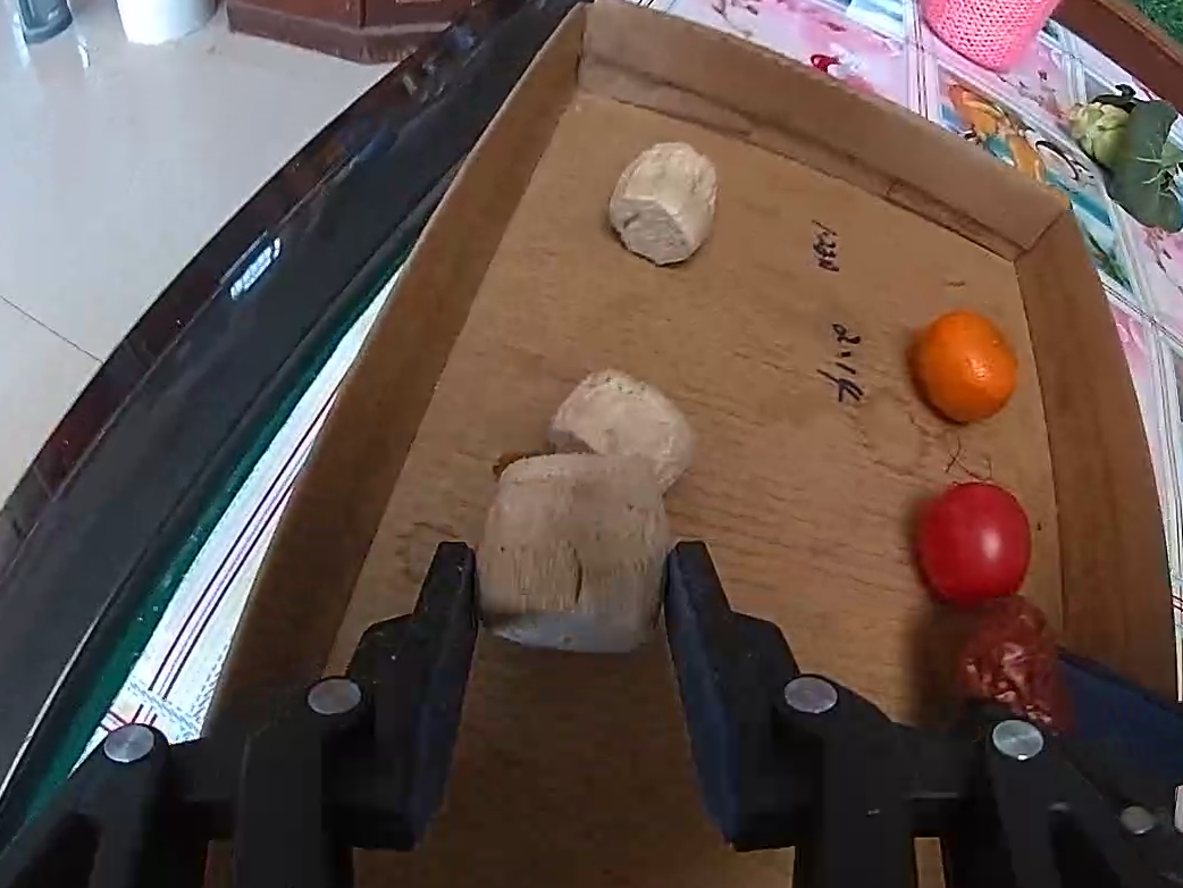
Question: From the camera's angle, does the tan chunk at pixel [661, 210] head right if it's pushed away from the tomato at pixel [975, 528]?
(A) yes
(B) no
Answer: B

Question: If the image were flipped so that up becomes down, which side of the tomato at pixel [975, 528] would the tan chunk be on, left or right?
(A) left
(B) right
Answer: A

